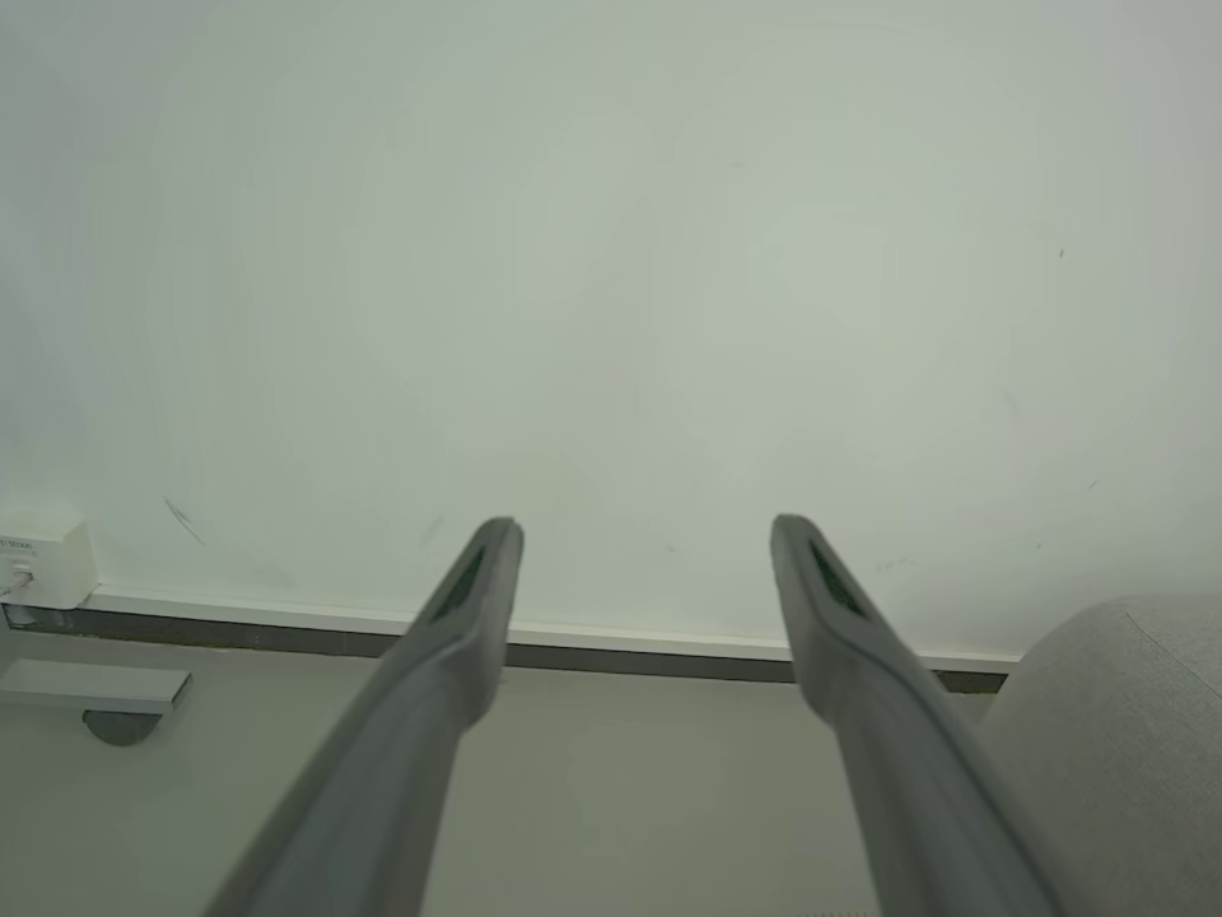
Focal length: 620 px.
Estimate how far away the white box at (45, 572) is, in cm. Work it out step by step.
Real span ≈ 10.7 cm
Edges: (28, 511), (55, 607)
Apparent span = √((55 − 28)² + (607 − 511)²) = 100 px
Depth = focal length × real span / apparent span = 620 × 10.7 / 100 = 66.3 cm
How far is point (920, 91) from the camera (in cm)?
54.6
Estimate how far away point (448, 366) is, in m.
0.62
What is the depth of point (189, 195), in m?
0.53
